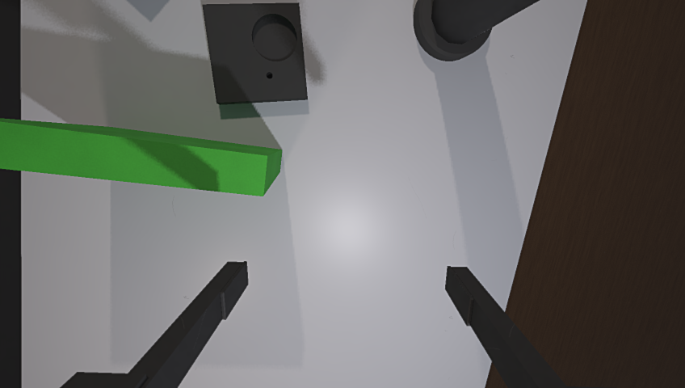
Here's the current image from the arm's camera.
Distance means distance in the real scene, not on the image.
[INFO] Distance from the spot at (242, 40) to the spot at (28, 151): 20.6 cm
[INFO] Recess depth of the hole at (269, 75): 1.0 cm
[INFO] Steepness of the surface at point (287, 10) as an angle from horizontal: 0°
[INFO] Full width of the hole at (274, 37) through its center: 4.7 cm
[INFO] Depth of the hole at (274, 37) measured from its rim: 0.6 cm
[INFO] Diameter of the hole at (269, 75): 0.7 cm
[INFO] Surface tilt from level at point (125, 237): 0°
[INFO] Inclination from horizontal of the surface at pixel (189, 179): 0°
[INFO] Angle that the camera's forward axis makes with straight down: 13°
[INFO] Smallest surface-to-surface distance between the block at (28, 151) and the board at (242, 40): 4.0 cm
